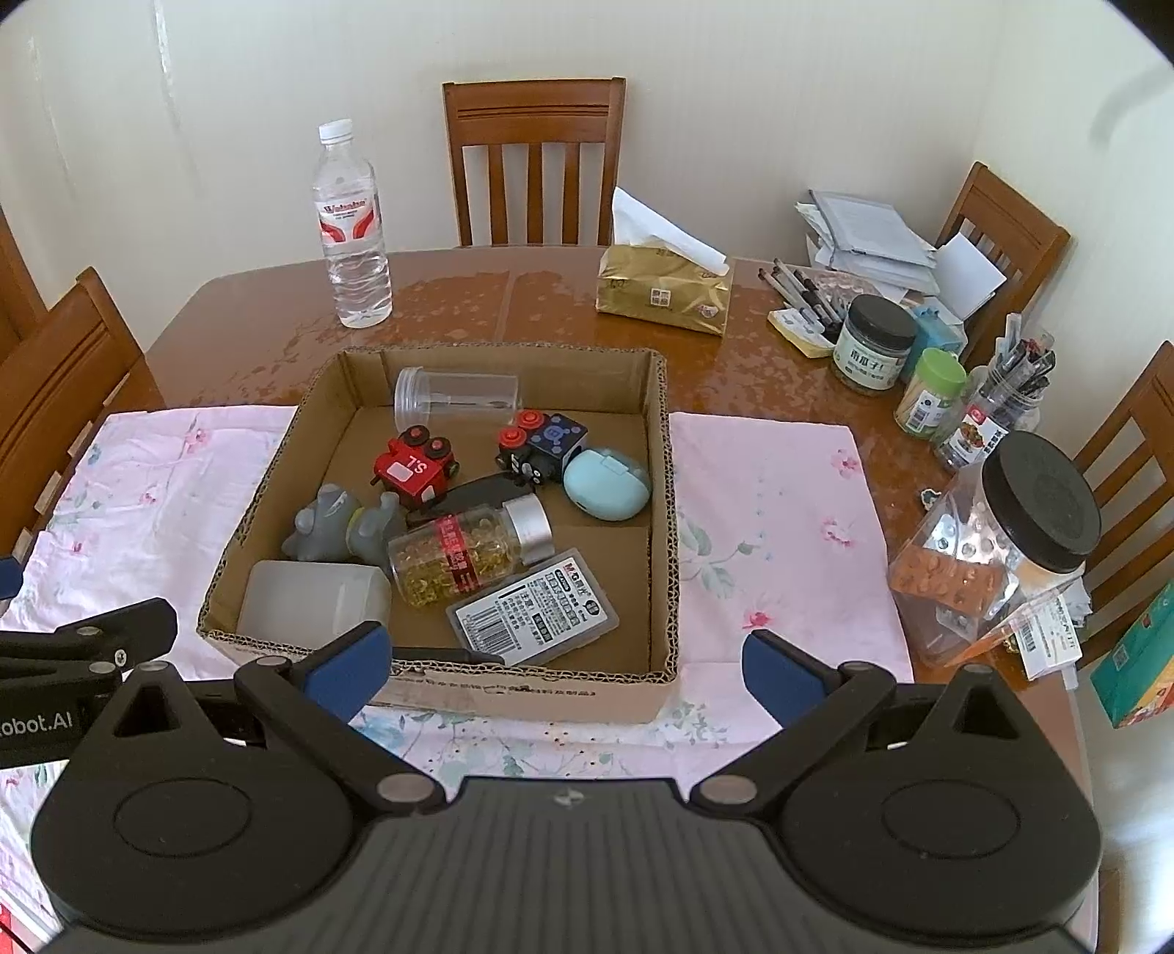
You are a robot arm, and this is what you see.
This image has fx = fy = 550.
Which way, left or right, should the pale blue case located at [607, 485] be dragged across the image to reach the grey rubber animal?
left
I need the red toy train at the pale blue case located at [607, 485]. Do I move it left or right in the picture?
right
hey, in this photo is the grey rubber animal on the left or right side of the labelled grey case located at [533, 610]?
left
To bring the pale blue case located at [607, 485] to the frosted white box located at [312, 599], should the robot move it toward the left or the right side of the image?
left
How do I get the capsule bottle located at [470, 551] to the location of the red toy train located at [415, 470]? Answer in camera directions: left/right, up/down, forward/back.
47 mm left / 48 mm up / 56 mm forward
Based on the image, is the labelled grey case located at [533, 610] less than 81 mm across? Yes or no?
yes
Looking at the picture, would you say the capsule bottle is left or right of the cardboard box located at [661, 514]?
left
